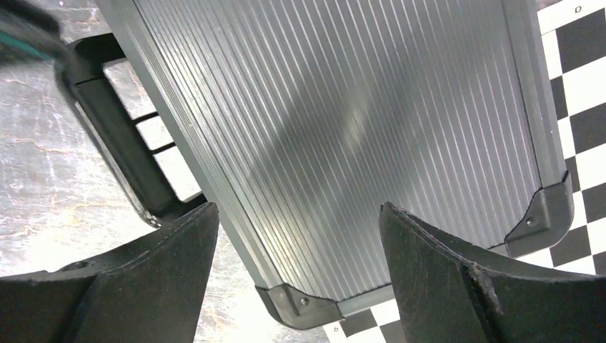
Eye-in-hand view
(1) Along the approach direction, how far must the gripper still advance to reach the glossy black carry handle @ (110, 126)? Tell me briefly.
Solution: 0.063 m along the approach axis.
(2) How far sideways must you move the gripper to be aligned with the glossy black carry handle @ (110, 126)? Tell me briefly.
Solution: Something like 0.119 m to the left.
